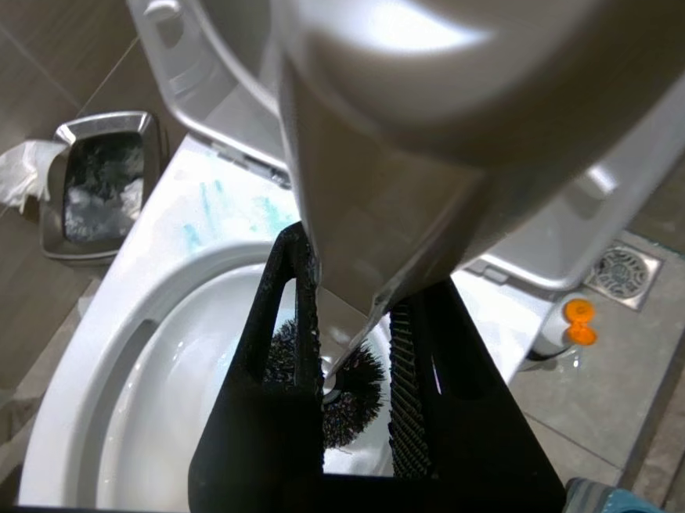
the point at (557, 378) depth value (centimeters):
85.2
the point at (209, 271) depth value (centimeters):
55.4
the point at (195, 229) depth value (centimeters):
52.1
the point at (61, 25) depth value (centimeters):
67.3
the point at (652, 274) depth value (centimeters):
89.2
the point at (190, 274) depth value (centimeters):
53.5
